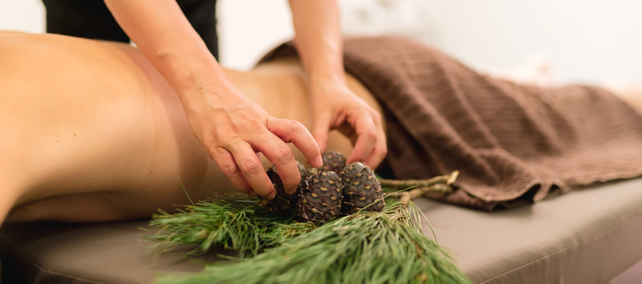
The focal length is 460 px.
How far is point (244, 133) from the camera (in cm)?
49.5
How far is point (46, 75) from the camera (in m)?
0.482
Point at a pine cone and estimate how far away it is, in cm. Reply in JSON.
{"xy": [282, 197], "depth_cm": 51.3}
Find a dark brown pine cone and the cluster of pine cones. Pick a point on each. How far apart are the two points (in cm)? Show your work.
Dark brown pine cone: at (361, 189), depth ≈ 49.5 cm
Cluster of pine cones: at (327, 190), depth ≈ 48.1 cm
Gap in the image plane ≈ 3.6 cm
Depth gap = 49.5 - 48.1 = 1.4 cm
Straight-line distance = √(gap in the image plane² + depth gap²) = √(3.6² + 1.4²) = 3.9 cm
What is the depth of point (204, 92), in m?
0.530
